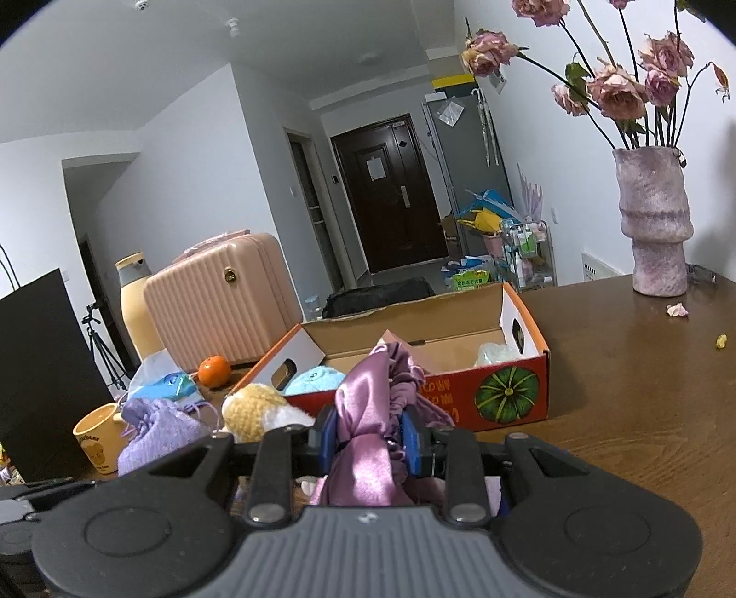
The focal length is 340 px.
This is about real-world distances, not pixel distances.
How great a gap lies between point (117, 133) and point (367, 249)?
12.217 feet

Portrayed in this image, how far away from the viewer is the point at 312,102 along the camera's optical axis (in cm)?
389.6

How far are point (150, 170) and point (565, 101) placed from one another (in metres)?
3.679

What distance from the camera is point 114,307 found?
3475mm

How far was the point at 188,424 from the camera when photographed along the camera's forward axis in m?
0.219

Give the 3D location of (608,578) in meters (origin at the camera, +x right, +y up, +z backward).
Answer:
(0.036, -0.037, -0.032)

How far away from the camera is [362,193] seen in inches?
180.83

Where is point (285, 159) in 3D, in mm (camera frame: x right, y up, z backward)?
(-849, 1747, -3085)

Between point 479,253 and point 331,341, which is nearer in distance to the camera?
point 331,341

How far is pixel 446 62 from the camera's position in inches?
106.80

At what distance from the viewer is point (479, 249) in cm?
287.2

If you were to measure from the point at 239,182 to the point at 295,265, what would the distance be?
92.7 cm

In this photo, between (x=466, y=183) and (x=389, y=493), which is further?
(x=466, y=183)

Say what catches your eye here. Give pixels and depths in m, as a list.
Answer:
- pink satin scrunchie cloth (368, 409): 0.130 m
- brown table (644, 391): 0.254 m
- blue plush (315, 379): 0.415 m
- box (506, 395): 0.276 m

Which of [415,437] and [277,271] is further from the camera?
[277,271]

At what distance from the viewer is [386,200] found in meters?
4.566

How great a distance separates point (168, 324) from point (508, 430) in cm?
65.5

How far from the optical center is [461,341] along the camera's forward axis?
483mm
